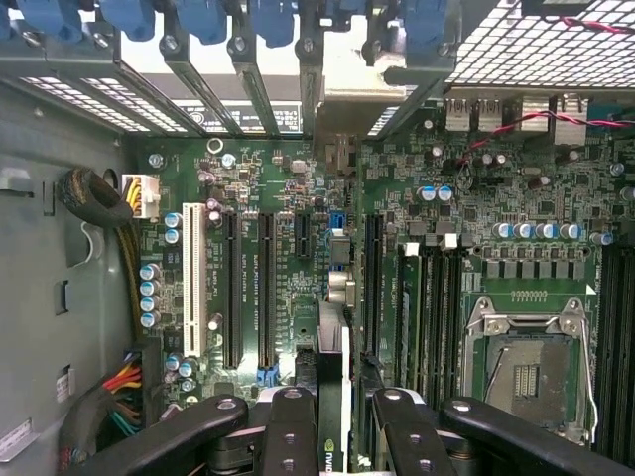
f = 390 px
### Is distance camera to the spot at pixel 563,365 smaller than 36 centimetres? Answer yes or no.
yes

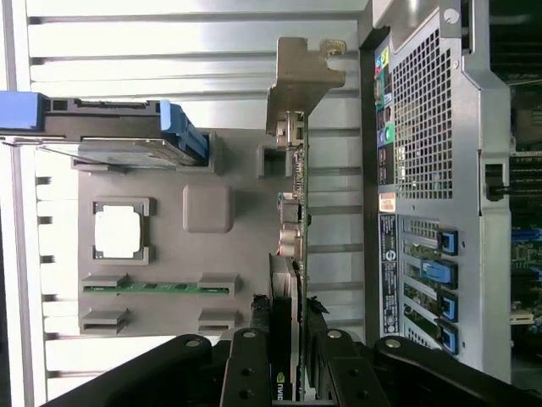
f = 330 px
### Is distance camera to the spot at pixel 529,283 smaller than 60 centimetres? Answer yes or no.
yes

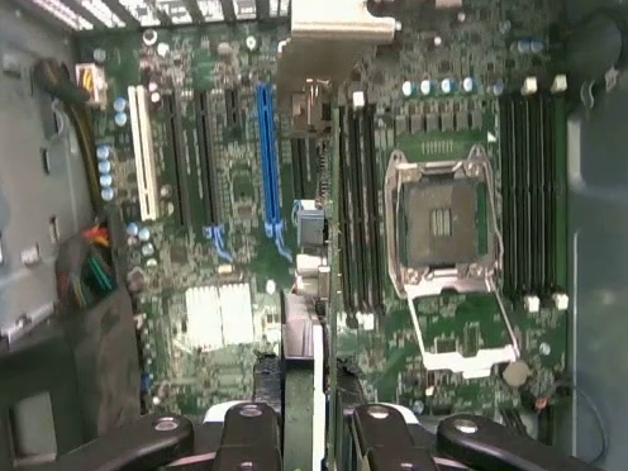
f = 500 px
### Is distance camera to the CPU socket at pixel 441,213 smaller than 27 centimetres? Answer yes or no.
no

